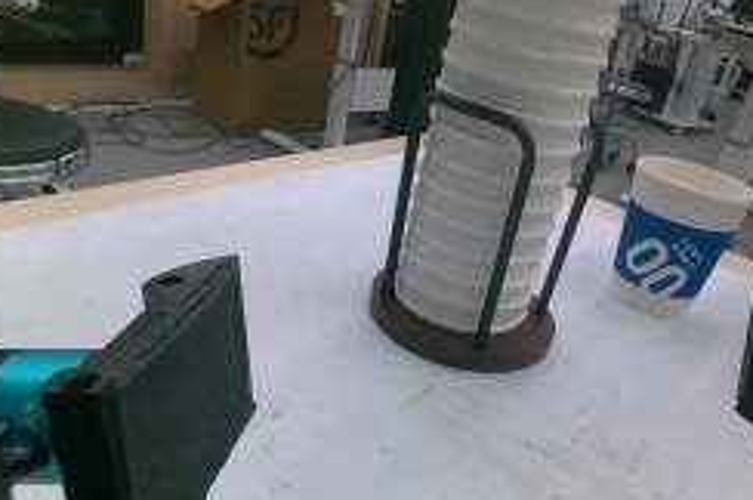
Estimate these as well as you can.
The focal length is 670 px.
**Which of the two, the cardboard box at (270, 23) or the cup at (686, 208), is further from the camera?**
The cardboard box

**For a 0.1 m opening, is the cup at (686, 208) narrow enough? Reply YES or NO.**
YES

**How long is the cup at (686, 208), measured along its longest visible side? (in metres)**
0.11 m

